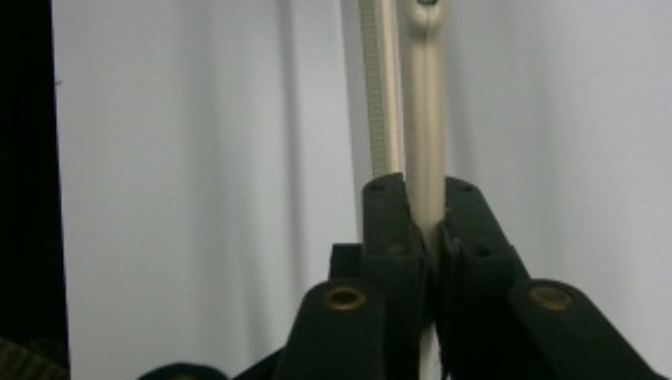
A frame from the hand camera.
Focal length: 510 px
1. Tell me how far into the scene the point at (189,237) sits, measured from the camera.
19.9 cm
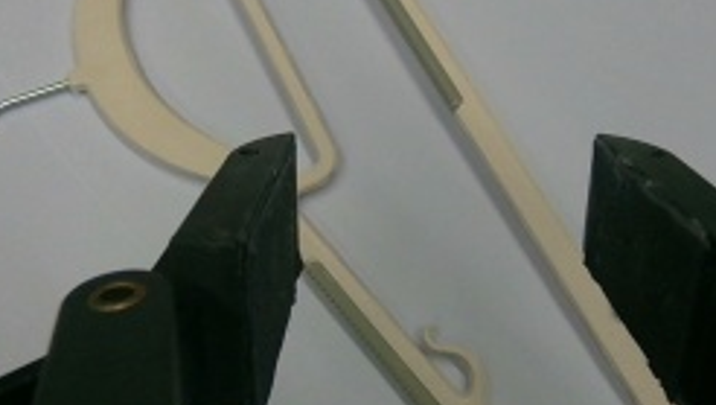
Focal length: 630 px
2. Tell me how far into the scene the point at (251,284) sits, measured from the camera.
7.6 cm
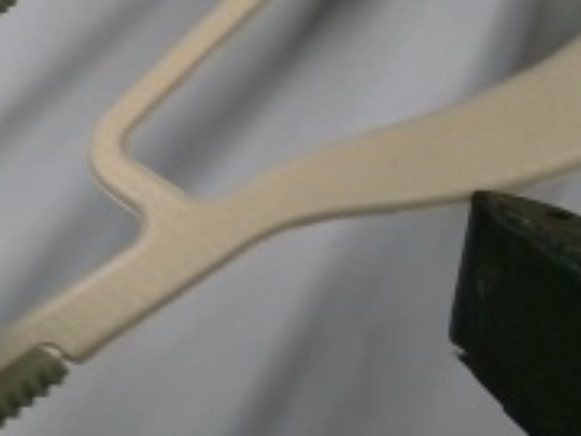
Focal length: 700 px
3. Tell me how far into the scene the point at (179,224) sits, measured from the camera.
10.5 cm
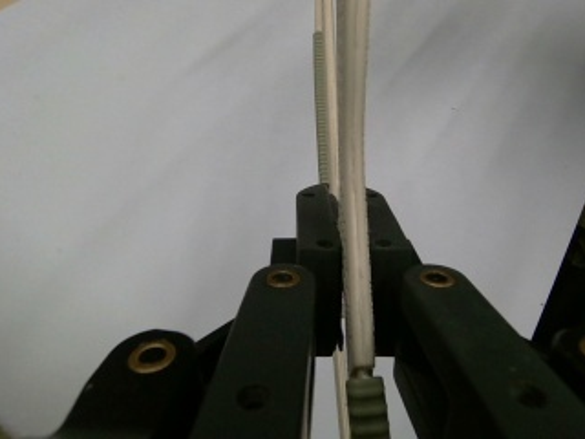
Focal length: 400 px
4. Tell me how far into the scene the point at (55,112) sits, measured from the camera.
30.7 cm
